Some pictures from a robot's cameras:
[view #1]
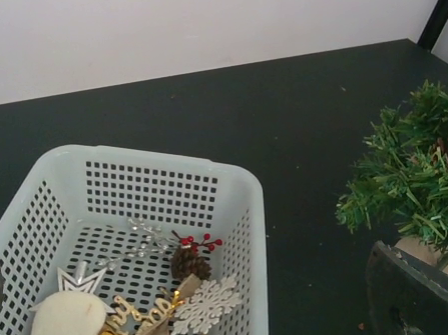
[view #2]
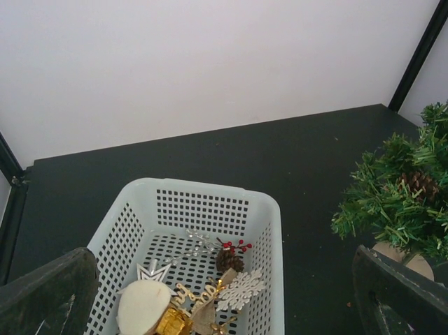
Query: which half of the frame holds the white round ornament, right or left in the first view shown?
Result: Left
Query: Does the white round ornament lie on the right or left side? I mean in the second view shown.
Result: Left
